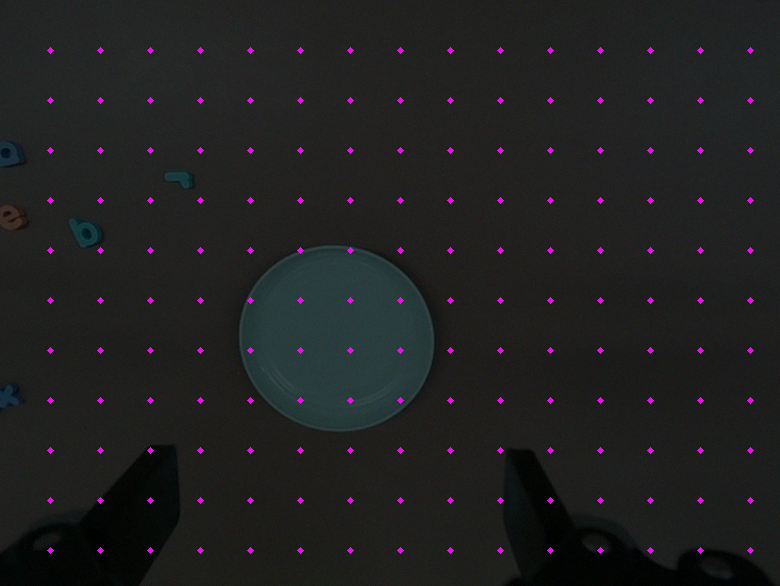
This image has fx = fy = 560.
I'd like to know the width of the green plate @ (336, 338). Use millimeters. 199
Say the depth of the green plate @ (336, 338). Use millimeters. 582
